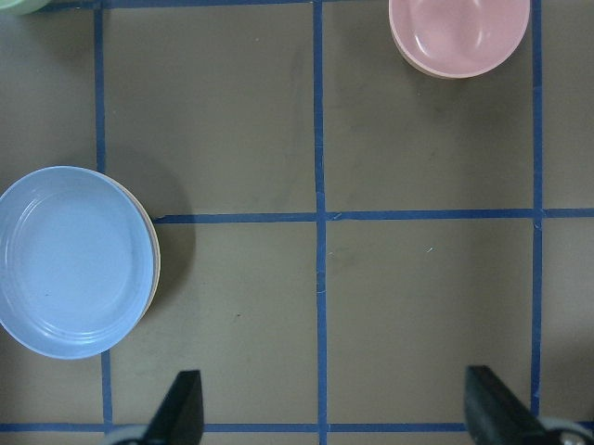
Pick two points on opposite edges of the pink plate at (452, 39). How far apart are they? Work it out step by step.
True span ~ 12.5 cm
Edge pixels: (394, 38), (521, 38)
Span in the image = 521 - 394 = 127 px
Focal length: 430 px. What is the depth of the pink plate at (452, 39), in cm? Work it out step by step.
Depth = focal length * true span / span in the image = 430 * 12.5 / 127 = 42.3 cm
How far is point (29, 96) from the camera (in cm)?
48.4
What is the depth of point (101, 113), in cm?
48.3
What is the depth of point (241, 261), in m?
0.483
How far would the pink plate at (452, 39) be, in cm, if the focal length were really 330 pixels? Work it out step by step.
Depth = focal length * true span / span in the image = 330 * 12.5 / 127 = 32.5 cm
